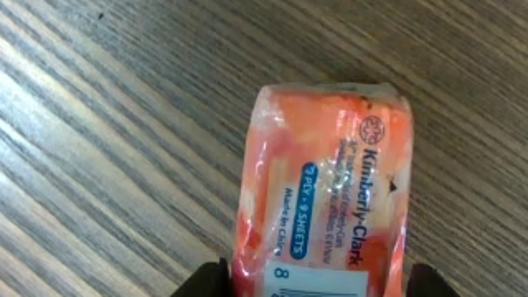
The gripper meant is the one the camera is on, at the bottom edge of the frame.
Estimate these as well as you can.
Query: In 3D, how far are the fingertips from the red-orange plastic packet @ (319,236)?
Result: roughly 1.6 cm
